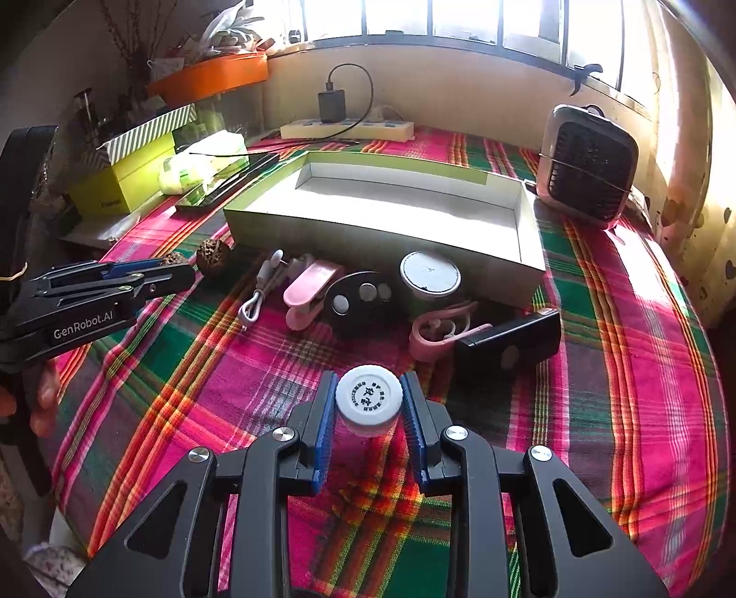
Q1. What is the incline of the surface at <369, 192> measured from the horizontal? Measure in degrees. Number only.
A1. 1

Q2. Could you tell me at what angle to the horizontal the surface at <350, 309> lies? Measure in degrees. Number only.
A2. 34

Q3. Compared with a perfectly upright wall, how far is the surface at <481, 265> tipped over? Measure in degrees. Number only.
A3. 1

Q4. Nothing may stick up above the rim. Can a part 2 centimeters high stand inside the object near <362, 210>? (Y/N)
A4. Y

